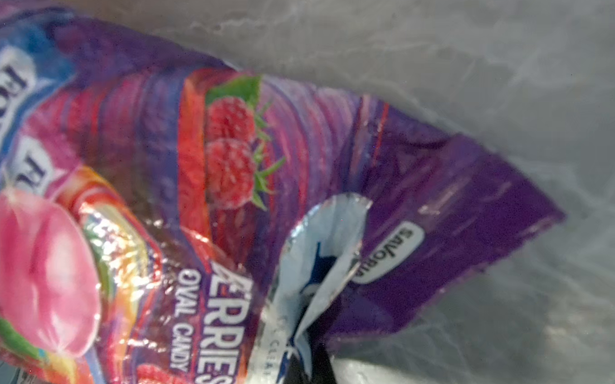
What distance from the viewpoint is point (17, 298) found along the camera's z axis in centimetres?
7.3

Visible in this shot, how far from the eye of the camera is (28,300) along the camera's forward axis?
0.238 ft

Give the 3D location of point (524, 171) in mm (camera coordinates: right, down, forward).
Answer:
(48, -4, 67)

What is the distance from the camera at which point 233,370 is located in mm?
76

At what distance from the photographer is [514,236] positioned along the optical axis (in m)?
0.070

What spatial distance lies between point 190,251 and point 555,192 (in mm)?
79

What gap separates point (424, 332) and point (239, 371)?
2.00 inches

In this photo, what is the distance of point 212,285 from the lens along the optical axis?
2.64 inches

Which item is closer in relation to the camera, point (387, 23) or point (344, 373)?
point (387, 23)

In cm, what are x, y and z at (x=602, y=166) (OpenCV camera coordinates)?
(6.0, -0.5, 6.2)

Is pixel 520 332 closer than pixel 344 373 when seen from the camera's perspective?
Yes

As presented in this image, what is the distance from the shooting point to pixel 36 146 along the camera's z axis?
0.063 meters

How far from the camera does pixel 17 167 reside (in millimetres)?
64

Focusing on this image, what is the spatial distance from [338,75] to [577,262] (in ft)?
0.224

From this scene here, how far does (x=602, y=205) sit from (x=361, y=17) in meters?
0.065

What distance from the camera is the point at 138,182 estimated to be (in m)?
0.063

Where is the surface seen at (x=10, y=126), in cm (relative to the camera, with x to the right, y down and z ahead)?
(-6.1, -1.3, 6.3)

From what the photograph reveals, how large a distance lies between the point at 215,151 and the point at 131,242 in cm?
2.5

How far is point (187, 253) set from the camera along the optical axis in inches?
2.54
